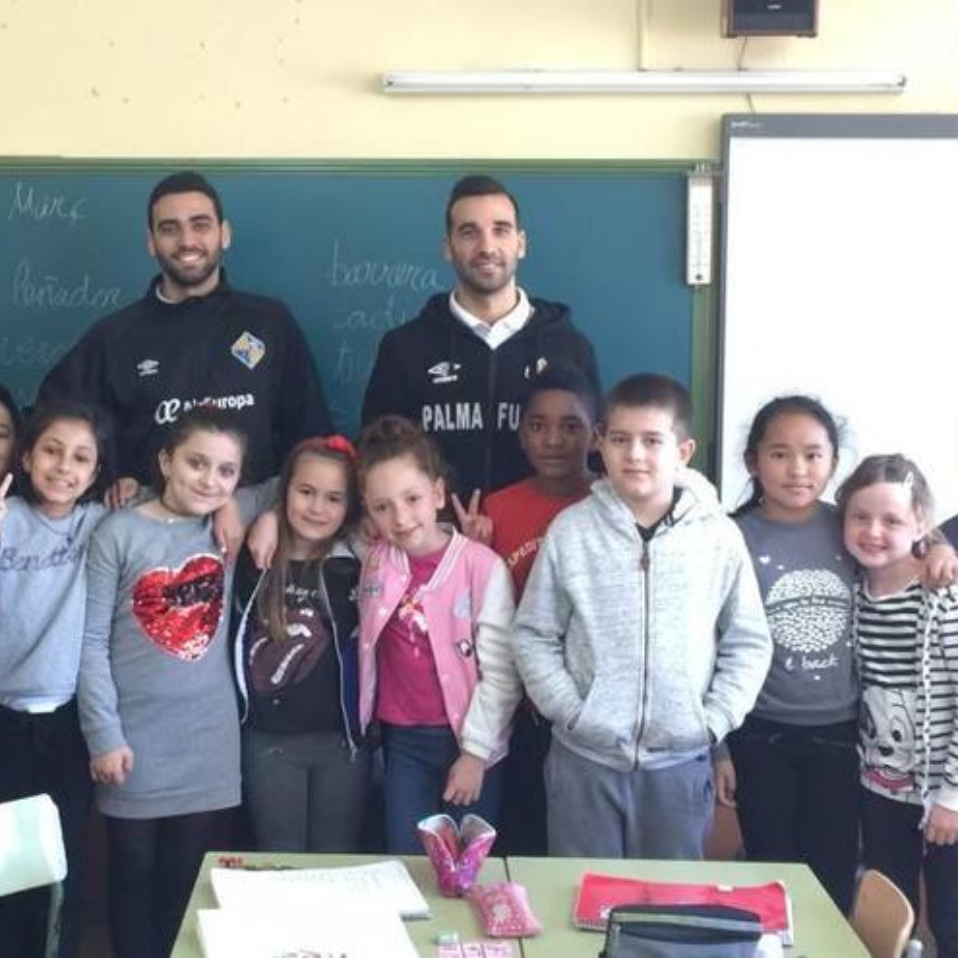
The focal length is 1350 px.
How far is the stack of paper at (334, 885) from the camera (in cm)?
193.9
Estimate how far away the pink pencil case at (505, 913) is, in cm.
187.6
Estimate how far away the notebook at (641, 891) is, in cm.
194.2
